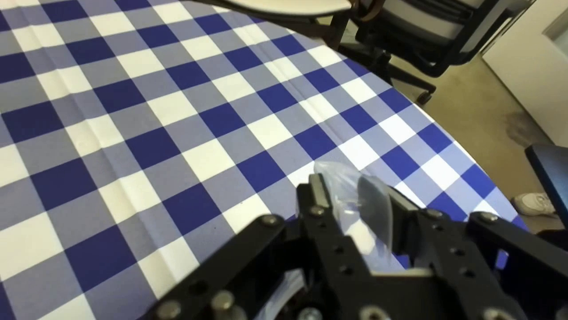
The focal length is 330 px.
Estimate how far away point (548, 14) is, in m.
1.945
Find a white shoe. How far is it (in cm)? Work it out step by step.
Pixel: (531, 203)
Edge pixels: (533, 193), (533, 216)
Size in pixels = 216 - 193 = 23 px
True size ≈ 11.3 cm
Distance from the camera = focal length · true size / size in pixels = 330 · 11.3 / 23 = 162.1 cm
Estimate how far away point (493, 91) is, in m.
2.142
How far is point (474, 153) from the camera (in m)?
1.739
